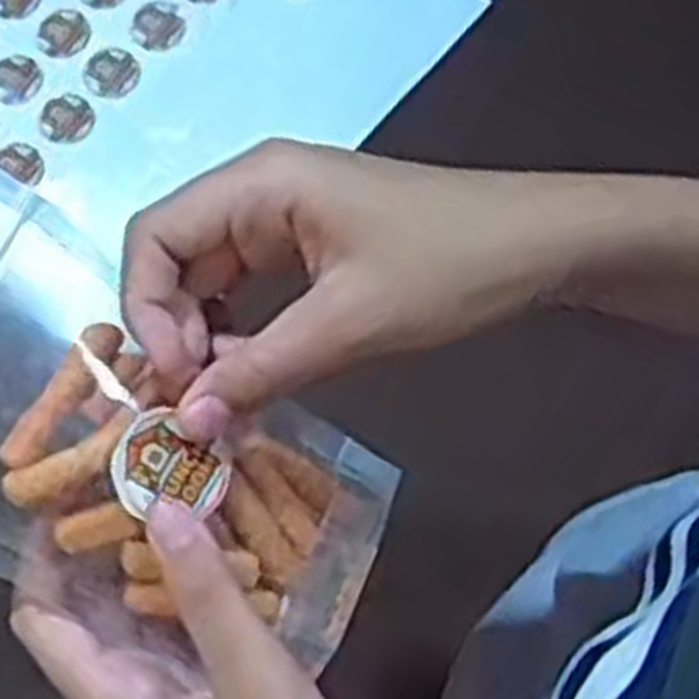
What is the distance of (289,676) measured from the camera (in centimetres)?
33.7

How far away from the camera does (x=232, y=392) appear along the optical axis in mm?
348

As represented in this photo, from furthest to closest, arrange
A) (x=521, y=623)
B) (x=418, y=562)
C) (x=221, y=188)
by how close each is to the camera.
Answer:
1. (x=418, y=562)
2. (x=521, y=623)
3. (x=221, y=188)

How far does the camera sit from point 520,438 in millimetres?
684

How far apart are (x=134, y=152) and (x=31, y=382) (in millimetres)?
391

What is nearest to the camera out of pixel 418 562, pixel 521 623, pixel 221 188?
pixel 221 188

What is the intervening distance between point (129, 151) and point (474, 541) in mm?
287

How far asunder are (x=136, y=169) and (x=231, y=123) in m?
0.06

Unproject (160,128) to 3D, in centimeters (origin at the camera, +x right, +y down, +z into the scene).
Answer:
(-10.7, -12.5, 72.7)

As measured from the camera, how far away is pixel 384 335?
344mm

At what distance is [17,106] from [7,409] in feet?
1.38

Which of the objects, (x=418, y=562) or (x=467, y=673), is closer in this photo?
(x=467, y=673)

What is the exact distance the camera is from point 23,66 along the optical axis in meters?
0.73

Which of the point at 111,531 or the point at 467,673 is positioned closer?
the point at 111,531

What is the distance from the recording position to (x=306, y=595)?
0.39 metres

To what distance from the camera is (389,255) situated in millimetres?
340

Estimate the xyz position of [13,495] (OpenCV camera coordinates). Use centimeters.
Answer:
(-9.0, 3.9, 33.9)

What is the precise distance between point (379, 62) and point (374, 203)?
0.43 meters

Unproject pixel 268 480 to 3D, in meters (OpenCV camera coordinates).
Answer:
(-0.024, 0.039, 0.381)

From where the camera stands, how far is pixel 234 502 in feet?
1.23

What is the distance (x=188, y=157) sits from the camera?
72.5 centimetres

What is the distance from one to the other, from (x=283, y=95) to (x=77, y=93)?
117 mm

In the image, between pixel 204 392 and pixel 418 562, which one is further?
pixel 418 562
